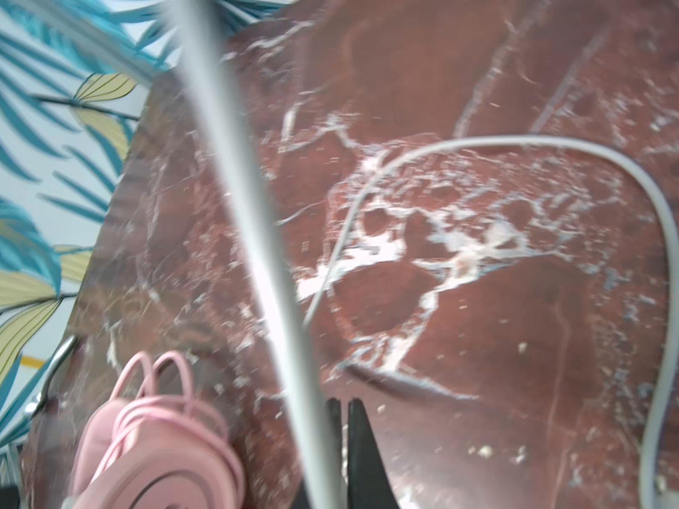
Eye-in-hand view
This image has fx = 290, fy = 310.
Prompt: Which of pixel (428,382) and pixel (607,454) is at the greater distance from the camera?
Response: pixel (428,382)

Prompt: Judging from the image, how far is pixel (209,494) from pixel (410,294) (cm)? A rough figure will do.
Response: approximately 18 cm

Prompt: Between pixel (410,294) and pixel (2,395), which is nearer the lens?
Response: pixel (410,294)

